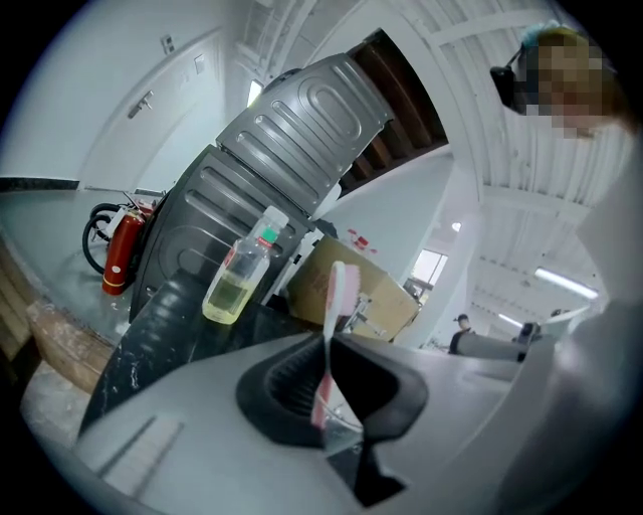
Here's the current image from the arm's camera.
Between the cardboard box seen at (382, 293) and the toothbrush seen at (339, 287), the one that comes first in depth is the toothbrush.
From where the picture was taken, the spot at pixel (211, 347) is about 162 mm away.
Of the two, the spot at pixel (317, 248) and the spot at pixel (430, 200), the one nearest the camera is the spot at pixel (317, 248).
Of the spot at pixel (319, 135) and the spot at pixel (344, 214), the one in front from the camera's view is the spot at pixel (319, 135).
